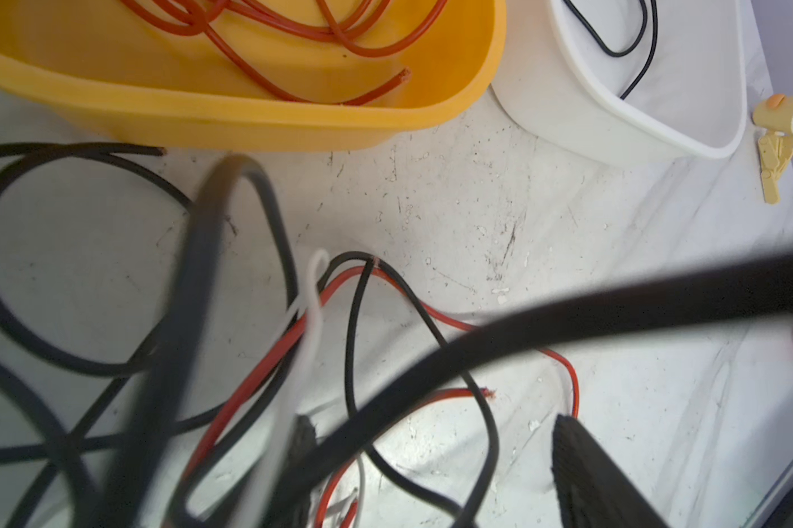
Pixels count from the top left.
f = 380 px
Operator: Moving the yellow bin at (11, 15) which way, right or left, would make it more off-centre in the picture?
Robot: Left
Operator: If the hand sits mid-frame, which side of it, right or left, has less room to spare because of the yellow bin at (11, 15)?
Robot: Left
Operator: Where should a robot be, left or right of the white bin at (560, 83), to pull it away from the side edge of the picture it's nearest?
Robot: Left
